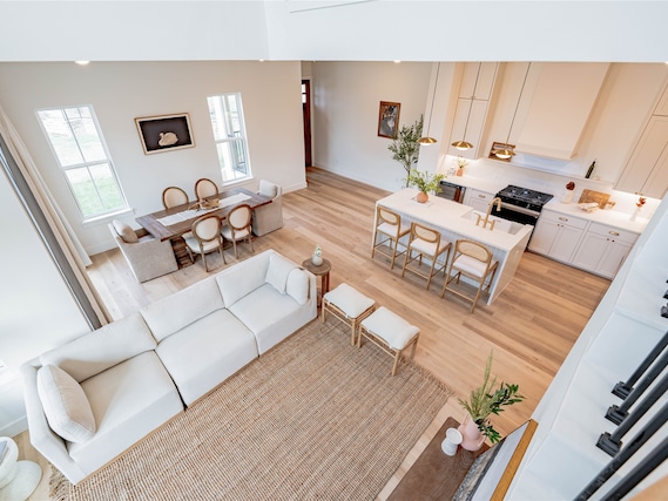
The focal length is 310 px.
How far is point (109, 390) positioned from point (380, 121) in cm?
682

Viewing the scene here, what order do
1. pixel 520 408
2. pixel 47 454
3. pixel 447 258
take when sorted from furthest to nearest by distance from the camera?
pixel 447 258
pixel 520 408
pixel 47 454

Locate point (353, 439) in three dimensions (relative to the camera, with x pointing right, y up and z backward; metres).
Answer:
(0.16, -1.61, -2.65)

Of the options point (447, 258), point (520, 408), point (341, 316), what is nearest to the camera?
point (520, 408)

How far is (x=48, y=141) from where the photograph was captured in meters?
4.15

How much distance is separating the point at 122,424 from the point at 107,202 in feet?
13.0

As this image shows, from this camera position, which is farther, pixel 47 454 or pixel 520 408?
pixel 520 408

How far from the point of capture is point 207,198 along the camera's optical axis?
539 cm

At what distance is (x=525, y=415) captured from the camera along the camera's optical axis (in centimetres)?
289

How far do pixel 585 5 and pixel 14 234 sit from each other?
125 inches

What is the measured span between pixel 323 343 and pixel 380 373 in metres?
0.72

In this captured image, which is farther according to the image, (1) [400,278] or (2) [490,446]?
(1) [400,278]

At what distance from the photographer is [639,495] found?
34cm

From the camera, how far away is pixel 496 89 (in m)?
4.97

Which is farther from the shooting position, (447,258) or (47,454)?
(447,258)

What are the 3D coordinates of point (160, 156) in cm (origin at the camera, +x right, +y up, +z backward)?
(-292, 157, -514)

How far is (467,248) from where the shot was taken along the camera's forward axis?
12.7 feet

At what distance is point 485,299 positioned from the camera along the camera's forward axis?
4.24 m

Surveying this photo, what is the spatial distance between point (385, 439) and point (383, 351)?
0.93m

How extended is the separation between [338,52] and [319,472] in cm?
279

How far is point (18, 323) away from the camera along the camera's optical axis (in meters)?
2.39

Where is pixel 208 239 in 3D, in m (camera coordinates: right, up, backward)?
(-1.87, 0.16, -4.56)

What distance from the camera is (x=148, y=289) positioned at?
14.3 feet
